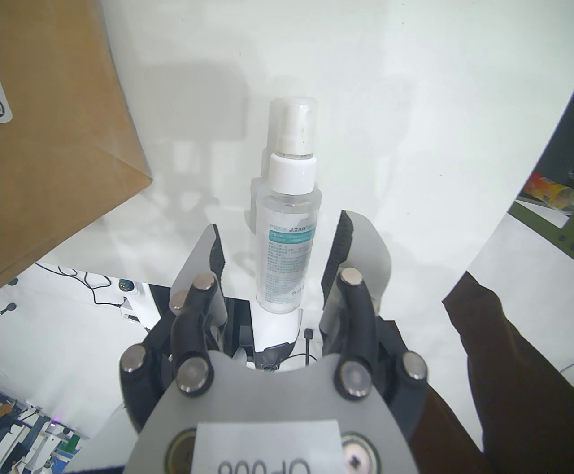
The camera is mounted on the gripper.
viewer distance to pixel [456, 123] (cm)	11.6
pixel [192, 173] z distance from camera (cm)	15.3
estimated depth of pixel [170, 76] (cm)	12.1
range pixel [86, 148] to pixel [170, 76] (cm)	6.2
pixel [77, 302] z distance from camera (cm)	131.4
